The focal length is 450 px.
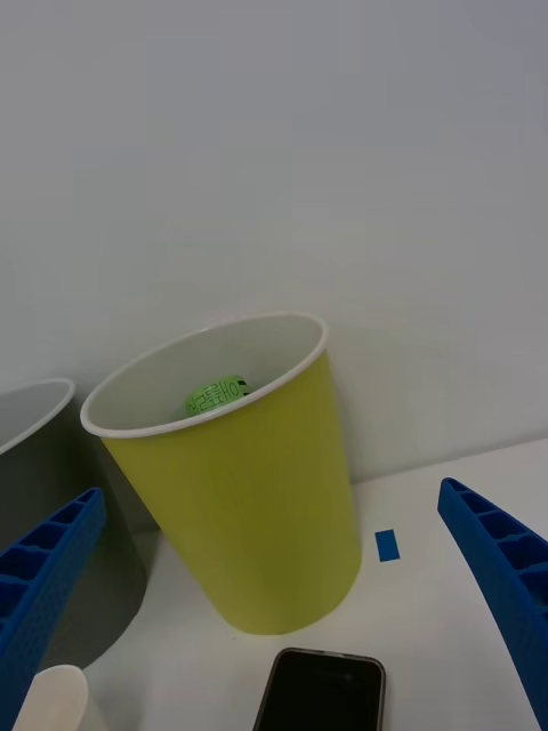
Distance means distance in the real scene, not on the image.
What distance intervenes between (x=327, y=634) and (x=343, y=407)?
21.9 cm

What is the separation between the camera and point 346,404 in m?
0.491

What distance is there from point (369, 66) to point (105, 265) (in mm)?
291

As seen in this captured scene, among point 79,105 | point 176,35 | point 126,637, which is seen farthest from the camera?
point 126,637

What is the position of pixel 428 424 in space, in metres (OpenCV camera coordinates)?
(0.175, 0.065, 0.501)

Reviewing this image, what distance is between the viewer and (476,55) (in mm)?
355

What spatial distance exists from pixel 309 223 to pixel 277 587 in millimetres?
317

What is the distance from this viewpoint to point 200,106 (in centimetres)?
37.9

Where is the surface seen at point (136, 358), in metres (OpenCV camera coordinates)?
(-0.132, -0.008, 0.433)

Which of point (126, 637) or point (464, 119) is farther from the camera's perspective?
point (126, 637)

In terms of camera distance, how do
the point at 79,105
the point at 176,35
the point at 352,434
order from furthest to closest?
the point at 352,434 → the point at 79,105 → the point at 176,35

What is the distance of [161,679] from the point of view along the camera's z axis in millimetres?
374

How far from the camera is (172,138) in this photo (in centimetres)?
39.0

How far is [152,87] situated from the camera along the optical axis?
1.235 ft

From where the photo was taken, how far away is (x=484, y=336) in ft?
1.495

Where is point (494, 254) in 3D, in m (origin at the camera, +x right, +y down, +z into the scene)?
(0.210, -0.106, 0.420)

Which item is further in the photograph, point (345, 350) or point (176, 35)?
point (345, 350)

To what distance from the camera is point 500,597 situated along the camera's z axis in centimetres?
10.2

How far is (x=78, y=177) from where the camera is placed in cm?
40.7

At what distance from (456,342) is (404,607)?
0.834 ft

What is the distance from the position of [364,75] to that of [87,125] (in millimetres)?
242

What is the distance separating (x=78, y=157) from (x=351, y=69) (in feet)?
0.816
